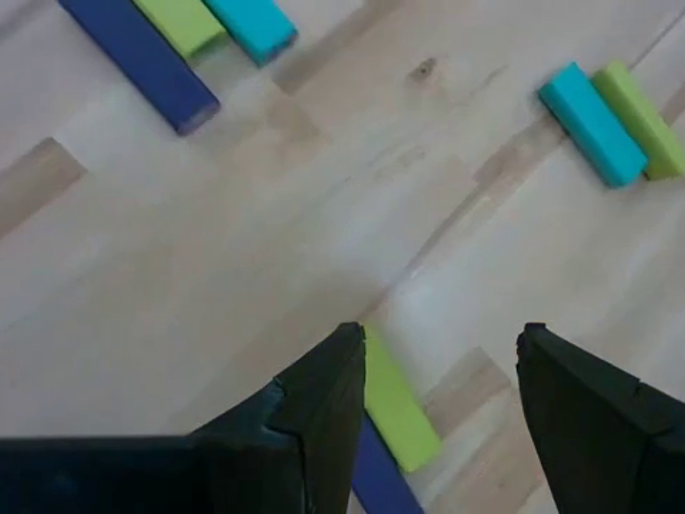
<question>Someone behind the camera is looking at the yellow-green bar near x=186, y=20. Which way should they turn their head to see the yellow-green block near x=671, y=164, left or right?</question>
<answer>Right</answer>
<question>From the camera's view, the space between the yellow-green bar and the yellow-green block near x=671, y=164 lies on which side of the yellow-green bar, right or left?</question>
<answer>Right</answer>
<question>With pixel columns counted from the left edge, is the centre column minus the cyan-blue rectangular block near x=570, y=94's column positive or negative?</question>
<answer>Negative</answer>
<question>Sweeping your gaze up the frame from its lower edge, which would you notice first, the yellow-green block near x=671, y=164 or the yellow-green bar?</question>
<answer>The yellow-green block</answer>
